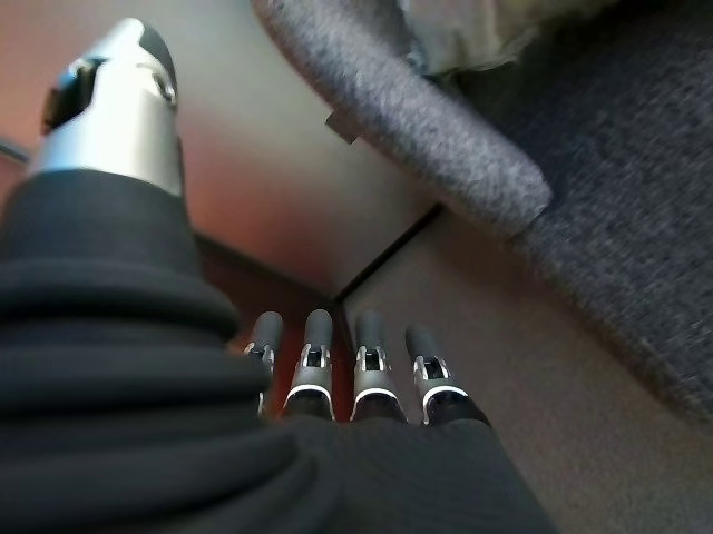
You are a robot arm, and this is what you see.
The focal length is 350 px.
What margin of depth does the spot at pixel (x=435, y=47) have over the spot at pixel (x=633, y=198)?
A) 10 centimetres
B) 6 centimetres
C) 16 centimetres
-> C
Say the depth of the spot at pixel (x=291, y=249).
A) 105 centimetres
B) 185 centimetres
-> A
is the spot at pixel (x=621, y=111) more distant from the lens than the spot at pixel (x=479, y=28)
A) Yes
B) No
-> B
